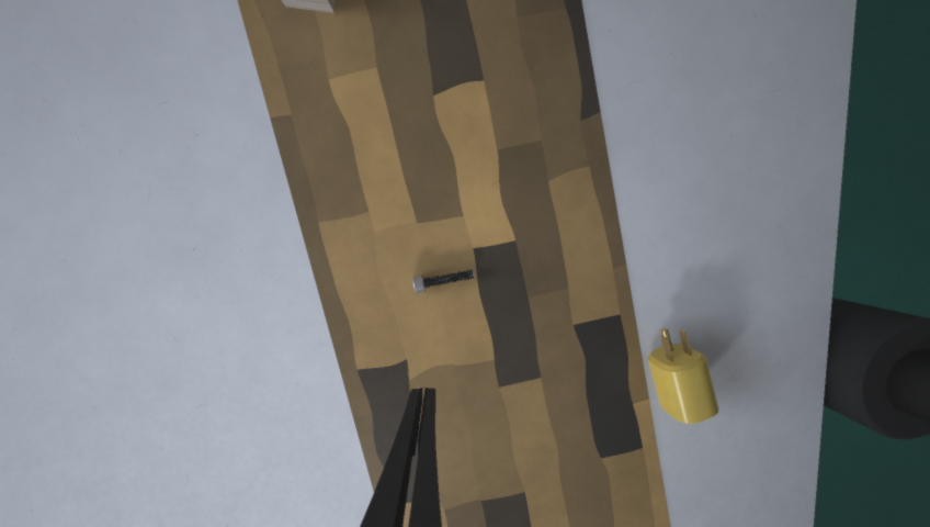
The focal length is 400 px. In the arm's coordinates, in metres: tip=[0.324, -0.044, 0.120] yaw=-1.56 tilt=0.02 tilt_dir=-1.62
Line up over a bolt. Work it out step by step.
Bolt: pixel (442, 279)
Where the gripper would land: (433, 296)
Gap right in the picture: about 0.006 m
Gap up in the picture: about 0.014 m
Picture right, in the arm's axes = (cos(yaw), sin(yaw)) = (cos(-1.56), sin(-1.56)) = (0.011, -1.000)
Picture up, in the arm's axes = (-sin(yaw), cos(yaw)) = (1.000, 0.011)
Move = gap right * picture right + gap up * picture up = 0.006 * (0.011, -1.000) + 0.014 * (1.000, 0.011) = (0.014, -0.006) m
Goal = tip + move = (0.324, -0.044) + (0.014, -0.006) = (0.338, -0.050) m
Distance to move = sqrt(0.014^2 + (-0.006)^2) = 0.015 m
Lined up to begin with (within 0.02 m)? 0.015 < 0.02, so yes
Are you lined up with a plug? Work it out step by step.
Plug: pixel (682, 380)
Where the gripper would land: (433, 296)
Gap right in the picture: about 0.159 m
Gap up in the picture: about -0.047 m
Picture right, in the arm's axes = (cos(yaw), sin(yaw)) = (cos(-1.56), sin(-1.56)) = (0.011, -1.000)
Picture up, in the arm's axes = (-sin(yaw), cos(yaw)) = (1.000, 0.011)
Move = gap right * picture right + gap up * picture up = 0.159 * (0.011, -1.000) + (-0.047) * (1.000, 0.011) = (-0.045, -0.160) m
Goal = tip + move = (0.324, -0.044) + (-0.045, -0.160) = (0.279, -0.204) m
Distance to move = sqrt((-0.045)^2 + (-0.160)^2) = 0.166 m
Lined up (within 0.02 m)? 0.166 >= 0.02, so no
